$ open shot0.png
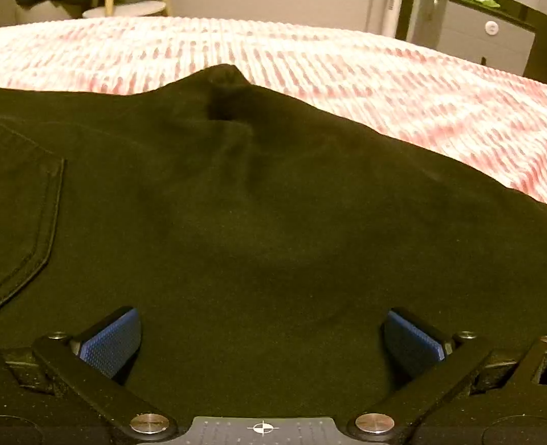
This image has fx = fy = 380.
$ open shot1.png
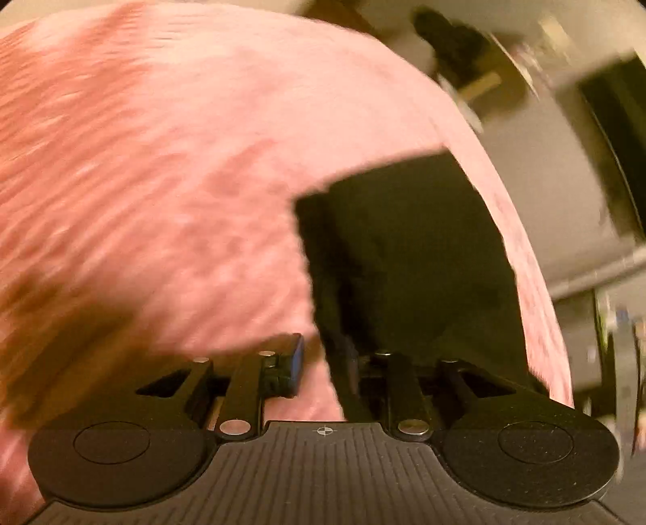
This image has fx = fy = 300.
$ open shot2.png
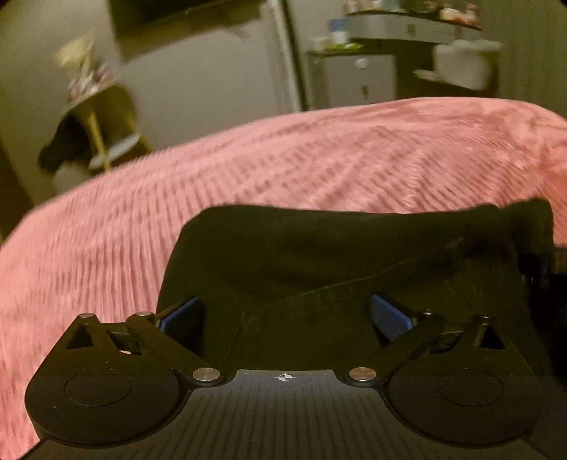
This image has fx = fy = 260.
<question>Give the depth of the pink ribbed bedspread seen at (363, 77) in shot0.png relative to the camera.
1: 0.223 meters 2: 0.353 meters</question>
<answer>2: 0.353 meters</answer>
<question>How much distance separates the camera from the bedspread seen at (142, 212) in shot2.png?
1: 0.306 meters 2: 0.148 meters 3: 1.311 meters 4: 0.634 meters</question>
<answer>1: 0.306 meters</answer>
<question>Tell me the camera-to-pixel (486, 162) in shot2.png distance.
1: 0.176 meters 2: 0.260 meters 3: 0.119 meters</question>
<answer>2: 0.260 meters</answer>
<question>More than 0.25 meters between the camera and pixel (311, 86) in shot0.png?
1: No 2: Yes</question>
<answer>2: Yes</answer>
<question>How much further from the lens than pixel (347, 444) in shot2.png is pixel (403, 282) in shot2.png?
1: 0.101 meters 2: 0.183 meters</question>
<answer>1: 0.101 meters</answer>
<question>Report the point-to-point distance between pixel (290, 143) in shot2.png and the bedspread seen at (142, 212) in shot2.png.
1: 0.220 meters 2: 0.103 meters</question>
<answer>1: 0.220 meters</answer>
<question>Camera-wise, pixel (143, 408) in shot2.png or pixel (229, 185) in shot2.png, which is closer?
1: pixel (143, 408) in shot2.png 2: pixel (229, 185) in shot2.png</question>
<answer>1: pixel (143, 408) in shot2.png</answer>
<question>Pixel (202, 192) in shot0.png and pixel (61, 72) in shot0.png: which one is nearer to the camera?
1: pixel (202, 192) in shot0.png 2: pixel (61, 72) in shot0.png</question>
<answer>1: pixel (202, 192) in shot0.png</answer>
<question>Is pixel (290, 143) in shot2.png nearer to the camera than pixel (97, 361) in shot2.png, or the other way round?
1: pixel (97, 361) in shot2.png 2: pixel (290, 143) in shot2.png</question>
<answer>1: pixel (97, 361) in shot2.png</answer>
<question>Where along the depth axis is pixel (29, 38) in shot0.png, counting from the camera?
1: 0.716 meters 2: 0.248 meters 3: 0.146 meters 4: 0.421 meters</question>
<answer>4: 0.421 meters</answer>
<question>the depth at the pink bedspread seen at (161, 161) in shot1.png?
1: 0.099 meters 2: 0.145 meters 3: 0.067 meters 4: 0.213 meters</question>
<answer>2: 0.145 meters</answer>
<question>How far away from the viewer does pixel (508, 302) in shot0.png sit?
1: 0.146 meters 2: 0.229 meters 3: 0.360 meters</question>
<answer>1: 0.146 meters</answer>
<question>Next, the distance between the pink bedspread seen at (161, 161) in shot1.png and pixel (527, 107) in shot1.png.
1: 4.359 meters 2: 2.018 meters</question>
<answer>2: 2.018 meters</answer>
